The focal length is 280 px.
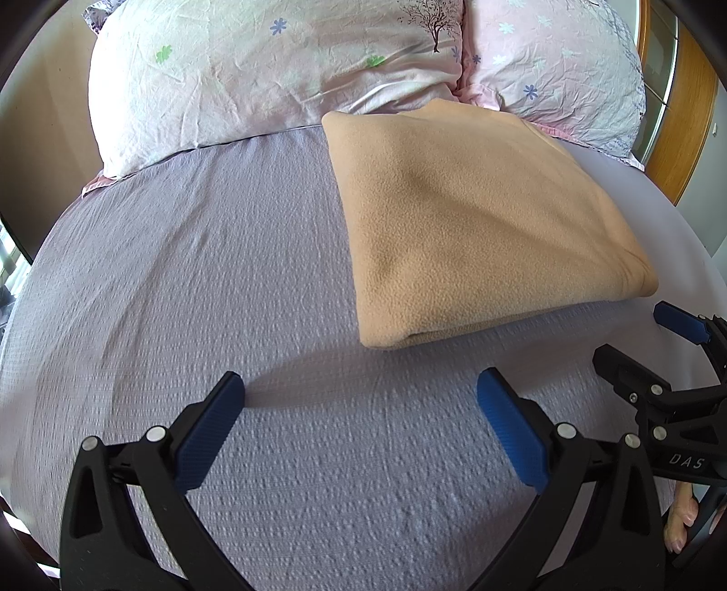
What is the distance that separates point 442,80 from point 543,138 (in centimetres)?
16.4

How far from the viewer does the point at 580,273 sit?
10.7 centimetres

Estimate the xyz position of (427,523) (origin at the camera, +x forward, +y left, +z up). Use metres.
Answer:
(0.079, -0.025, -0.087)

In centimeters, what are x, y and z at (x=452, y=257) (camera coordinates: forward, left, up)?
(10.8, -3.7, 1.7)

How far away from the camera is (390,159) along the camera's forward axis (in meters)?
0.137

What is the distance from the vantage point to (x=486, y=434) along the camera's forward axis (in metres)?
0.101

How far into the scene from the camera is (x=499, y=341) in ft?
0.419

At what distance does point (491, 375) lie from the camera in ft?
0.324

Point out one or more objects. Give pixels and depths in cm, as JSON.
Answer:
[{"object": "tan fleece garment", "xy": [477, 227], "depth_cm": 11.8}, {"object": "lilac textured sheet", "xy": [191, 282], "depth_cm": 15.0}]

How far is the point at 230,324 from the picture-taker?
0.133 m

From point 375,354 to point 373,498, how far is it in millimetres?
64

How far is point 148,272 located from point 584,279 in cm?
26.6

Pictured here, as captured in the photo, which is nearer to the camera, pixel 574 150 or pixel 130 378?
pixel 130 378

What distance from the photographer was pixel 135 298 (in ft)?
0.466

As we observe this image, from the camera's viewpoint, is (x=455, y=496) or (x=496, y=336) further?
(x=496, y=336)

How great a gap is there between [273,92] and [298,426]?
0.315 meters

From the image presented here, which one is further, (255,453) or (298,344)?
(298,344)

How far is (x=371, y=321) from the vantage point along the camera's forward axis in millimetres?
106
